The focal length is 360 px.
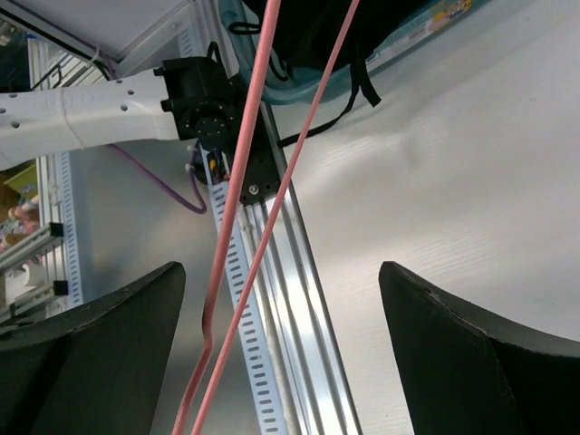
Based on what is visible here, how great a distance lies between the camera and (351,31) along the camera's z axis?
1.045ft

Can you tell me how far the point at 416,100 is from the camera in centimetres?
40.2

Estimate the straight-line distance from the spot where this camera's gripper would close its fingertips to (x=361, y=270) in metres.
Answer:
0.278

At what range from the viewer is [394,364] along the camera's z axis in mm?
379

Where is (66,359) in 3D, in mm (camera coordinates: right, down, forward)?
(-44, 27, 69)

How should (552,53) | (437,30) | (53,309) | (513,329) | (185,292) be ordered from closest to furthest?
(513,329), (552,53), (437,30), (185,292), (53,309)

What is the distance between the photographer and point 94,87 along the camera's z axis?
14.43 inches

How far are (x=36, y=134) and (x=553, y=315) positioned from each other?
0.522 m

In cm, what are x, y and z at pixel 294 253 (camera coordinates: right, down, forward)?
(0.5, 4.2, 45.4)

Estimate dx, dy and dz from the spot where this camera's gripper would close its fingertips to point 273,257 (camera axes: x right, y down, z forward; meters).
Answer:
(-0.018, 0.029, 0.320)

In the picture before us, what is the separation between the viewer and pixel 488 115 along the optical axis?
363 mm

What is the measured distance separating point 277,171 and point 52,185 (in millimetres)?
560

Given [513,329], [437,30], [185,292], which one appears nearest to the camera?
[513,329]

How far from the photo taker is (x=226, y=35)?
55.9 centimetres

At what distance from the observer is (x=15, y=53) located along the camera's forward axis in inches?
36.44

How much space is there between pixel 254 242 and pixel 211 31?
36.0 centimetres

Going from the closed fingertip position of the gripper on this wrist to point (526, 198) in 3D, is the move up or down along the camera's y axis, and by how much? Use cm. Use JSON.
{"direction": "up", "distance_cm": 4.1}

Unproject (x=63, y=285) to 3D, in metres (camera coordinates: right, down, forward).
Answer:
(-0.430, 0.123, 0.669)

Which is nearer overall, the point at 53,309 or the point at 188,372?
the point at 188,372

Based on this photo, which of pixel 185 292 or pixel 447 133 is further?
pixel 185 292

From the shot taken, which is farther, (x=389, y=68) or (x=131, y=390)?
(x=389, y=68)

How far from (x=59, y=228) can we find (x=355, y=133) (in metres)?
0.614

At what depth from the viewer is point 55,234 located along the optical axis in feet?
2.271

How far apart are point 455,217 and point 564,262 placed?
100mm

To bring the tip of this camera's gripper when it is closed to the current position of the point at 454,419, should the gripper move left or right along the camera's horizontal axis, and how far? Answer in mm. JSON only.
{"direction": "right", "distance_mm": 43}

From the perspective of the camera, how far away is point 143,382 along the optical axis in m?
0.107
